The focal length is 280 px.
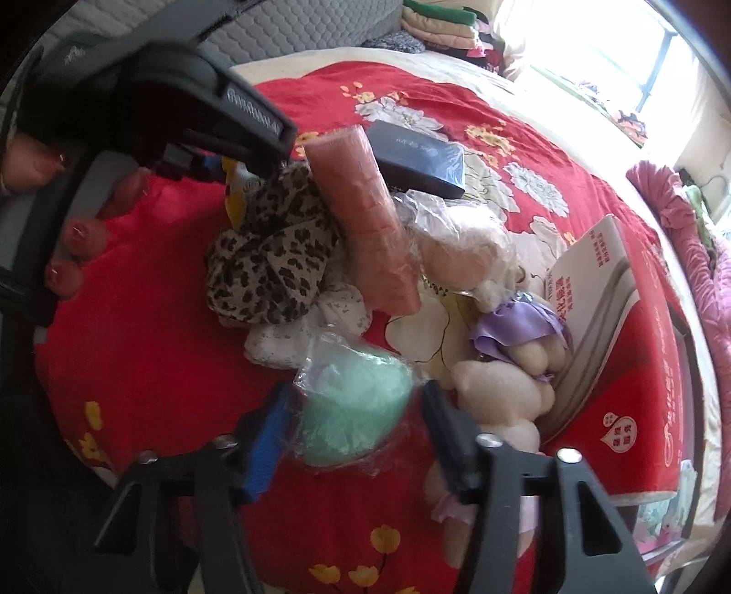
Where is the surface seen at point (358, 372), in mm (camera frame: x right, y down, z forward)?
(-1, 22, 105)

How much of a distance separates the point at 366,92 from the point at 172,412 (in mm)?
493

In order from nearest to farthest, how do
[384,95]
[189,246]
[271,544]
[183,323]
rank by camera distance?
[271,544]
[183,323]
[189,246]
[384,95]

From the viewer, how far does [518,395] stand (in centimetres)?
11.4

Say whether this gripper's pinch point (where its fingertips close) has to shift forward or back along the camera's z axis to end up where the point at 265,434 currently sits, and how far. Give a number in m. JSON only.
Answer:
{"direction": "back", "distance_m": 0.051}

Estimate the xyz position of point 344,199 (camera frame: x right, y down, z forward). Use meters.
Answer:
(-0.006, -0.046, 0.109)

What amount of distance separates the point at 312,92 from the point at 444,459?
452 mm

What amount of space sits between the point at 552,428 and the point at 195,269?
9.11 inches

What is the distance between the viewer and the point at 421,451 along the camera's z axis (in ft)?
0.413

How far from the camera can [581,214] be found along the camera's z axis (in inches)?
11.50

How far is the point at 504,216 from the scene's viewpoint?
233 millimetres

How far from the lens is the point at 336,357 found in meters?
0.109

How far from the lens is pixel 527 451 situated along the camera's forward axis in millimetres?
99

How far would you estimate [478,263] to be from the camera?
122 mm

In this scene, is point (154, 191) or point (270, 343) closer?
point (270, 343)

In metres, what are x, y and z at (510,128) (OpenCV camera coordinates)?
(0.271, -0.333, 0.375)

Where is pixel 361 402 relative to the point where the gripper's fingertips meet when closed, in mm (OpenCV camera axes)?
(-1, -4, -30)

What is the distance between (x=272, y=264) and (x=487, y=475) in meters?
0.114

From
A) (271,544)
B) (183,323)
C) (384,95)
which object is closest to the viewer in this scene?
(271,544)

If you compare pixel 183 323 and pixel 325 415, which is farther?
pixel 183 323

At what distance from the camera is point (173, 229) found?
16.5 cm

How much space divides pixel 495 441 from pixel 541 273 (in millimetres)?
184

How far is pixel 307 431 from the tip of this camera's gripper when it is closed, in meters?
0.037

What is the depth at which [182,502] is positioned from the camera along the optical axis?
9.3 centimetres

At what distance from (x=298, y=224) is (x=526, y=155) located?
43.5 cm

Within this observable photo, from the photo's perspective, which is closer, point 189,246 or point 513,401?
point 513,401

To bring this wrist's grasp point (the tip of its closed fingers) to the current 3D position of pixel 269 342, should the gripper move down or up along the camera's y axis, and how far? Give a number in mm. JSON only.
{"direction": "up", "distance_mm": 23}
